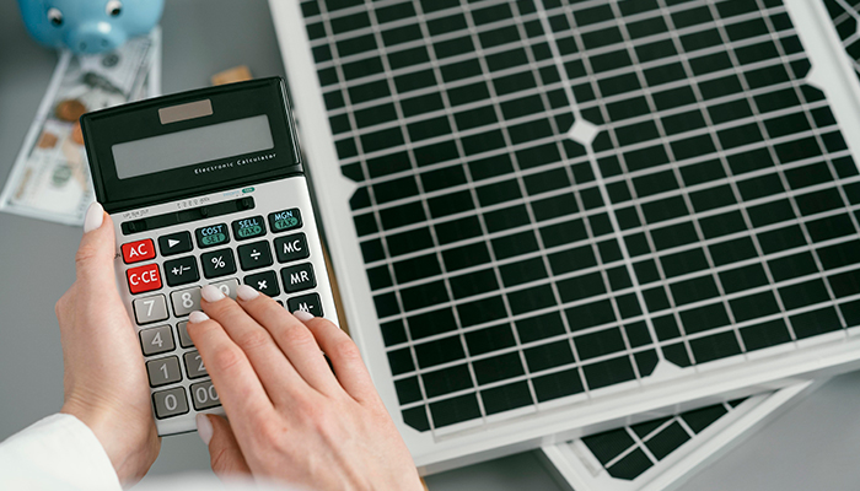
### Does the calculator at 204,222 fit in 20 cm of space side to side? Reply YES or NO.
YES

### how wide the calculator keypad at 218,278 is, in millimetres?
105 mm

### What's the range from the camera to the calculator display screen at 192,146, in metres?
0.386 m

